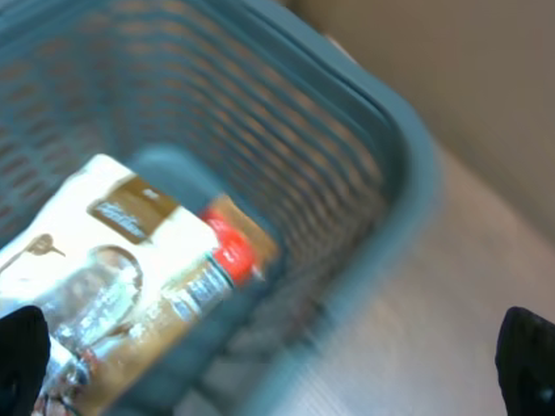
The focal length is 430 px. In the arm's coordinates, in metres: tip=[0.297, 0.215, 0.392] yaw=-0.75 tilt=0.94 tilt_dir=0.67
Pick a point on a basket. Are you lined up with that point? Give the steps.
Basket: at (131, 59)
Going straight down, the gripper lands at: (190, 382)
Offset right in the image ≈ -0.082 m
Offset up in the image ≈ 0.265 m
Image right, in the arm's axes = (cos(yaw), sin(yaw)) = (cos(-0.75), sin(-0.75)) = (0.732, -0.682)
Image up, in the arm's axes = (-sin(yaw), cos(yaw)) = (0.682, 0.732)
Move = offset right * image right + offset up * image up = -0.082 * (0.732, -0.682) + 0.265 * (0.682, 0.732) = (0.121, 0.250) m
Target = tip + move = (0.297, 0.215) + (0.121, 0.250) = (0.418, 0.465) m
Distance to move = sqrt(0.121^2 + 0.250^2) = 0.278 m
Lined up (within 0.02 m)? 0.278 >= 0.02, so no
